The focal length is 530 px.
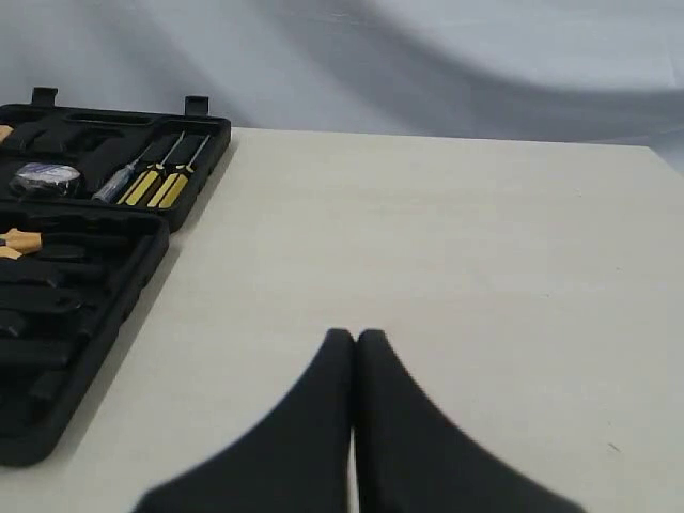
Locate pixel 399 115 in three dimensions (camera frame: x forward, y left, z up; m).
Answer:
(0.732, -0.081, 0.164)

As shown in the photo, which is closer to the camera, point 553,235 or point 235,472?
point 235,472

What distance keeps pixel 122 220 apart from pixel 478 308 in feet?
0.876

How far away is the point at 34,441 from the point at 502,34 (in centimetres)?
66.3

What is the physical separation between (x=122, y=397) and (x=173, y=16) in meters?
0.496

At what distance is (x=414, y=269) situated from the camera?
16.10 inches

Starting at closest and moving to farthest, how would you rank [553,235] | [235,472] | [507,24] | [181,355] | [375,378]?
1. [235,472]
2. [375,378]
3. [181,355]
4. [553,235]
5. [507,24]

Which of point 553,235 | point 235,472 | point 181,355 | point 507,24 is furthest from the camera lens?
point 507,24

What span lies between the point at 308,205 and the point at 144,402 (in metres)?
0.237

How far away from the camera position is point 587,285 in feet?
1.310

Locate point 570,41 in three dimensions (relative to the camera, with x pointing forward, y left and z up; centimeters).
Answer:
(69.4, -29.9, 25.2)

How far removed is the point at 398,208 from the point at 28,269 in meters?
0.295

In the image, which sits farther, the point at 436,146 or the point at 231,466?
the point at 436,146

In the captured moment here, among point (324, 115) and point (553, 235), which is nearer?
point (553, 235)

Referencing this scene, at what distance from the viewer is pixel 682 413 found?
30.4 centimetres

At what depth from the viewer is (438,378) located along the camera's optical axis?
319mm

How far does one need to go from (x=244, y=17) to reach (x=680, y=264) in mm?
534

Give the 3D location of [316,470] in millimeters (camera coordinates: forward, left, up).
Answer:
(62, 3, -28)

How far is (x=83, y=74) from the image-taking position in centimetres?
66.0

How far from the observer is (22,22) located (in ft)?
2.046

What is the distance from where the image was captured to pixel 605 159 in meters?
0.585

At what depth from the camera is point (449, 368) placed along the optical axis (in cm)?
32.6

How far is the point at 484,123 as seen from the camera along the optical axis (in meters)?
0.746
